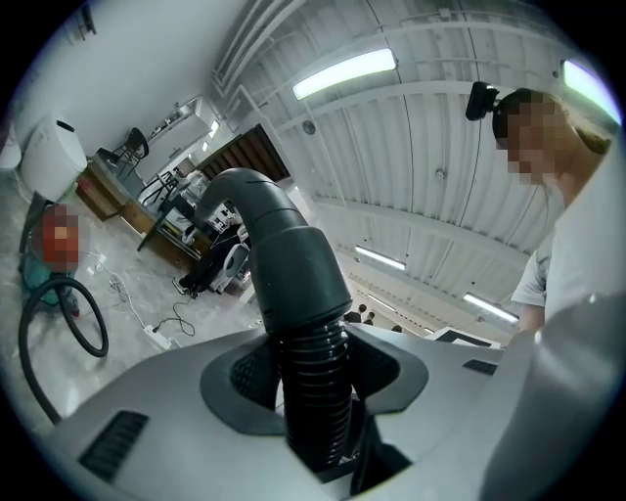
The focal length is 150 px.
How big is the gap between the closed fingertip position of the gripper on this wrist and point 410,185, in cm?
226.4

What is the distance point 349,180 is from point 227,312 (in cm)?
298.4

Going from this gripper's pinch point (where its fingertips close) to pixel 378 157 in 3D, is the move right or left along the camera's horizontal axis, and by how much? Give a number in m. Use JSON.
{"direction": "right", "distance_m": 0.873}

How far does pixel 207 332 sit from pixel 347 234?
3.559m

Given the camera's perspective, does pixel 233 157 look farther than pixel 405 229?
Yes

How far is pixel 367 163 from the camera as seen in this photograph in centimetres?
189.4

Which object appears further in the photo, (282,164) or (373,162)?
(282,164)

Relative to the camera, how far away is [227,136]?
3093mm

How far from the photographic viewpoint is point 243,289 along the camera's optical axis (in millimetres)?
2998

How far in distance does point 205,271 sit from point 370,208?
2.739m

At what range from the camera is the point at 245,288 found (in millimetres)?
3003

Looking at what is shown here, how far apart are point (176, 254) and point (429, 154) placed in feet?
12.001

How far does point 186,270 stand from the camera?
1.971m

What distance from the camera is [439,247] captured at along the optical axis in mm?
2031

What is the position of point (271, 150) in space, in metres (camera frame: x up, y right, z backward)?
(2.129, -0.853, -2.679)

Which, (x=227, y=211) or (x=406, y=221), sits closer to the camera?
(x=406, y=221)

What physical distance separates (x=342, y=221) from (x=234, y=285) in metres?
2.872

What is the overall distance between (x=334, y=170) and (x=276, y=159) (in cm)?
150.7

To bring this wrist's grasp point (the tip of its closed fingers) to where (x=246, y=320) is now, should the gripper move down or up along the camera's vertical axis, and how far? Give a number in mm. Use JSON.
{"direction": "down", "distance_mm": 1153}

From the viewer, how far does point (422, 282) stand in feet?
10.020

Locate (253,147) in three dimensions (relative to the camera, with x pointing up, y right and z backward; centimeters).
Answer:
(228.7, -127.4, -271.1)

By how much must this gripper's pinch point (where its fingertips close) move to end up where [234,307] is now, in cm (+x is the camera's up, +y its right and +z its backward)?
(-95.7, -141.7, -229.5)

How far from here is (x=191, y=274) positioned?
63.92 inches

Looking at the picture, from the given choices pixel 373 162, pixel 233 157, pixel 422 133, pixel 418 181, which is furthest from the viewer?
pixel 233 157

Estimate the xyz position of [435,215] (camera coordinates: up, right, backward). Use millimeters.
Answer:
(518, 1762, -1725)

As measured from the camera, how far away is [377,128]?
4.531 feet

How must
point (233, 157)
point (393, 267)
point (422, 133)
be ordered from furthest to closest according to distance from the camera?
point (393, 267) > point (233, 157) > point (422, 133)
